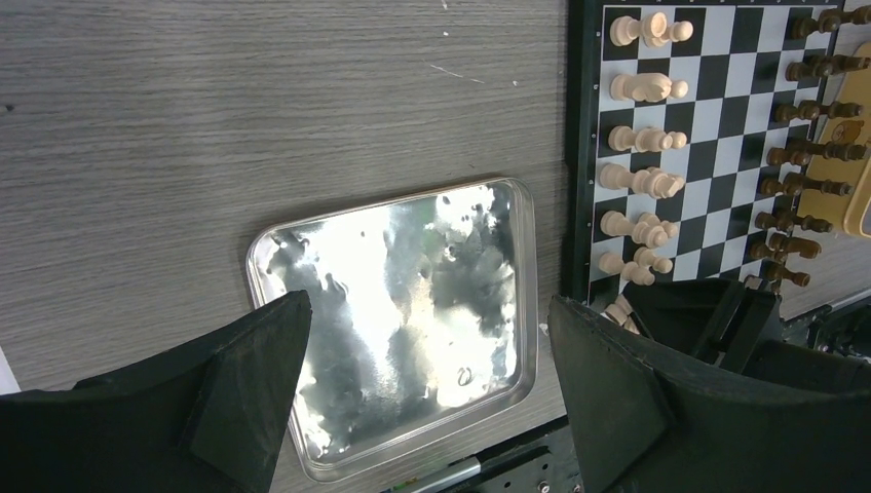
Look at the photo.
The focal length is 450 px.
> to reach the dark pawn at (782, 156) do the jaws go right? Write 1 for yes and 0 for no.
1
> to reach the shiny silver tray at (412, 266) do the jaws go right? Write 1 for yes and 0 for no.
0
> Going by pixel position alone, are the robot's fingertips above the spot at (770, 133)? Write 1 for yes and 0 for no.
0.
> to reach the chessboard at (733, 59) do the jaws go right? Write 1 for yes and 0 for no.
1
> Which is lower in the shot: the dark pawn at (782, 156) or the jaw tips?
The jaw tips are lower in the shot.
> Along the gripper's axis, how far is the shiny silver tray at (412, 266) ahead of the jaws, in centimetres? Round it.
Around 9 centimetres forward.
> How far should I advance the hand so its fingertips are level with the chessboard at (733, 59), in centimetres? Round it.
Roughly 24 centimetres ahead of the tips.
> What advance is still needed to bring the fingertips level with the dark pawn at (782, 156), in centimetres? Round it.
22 centimetres forward.
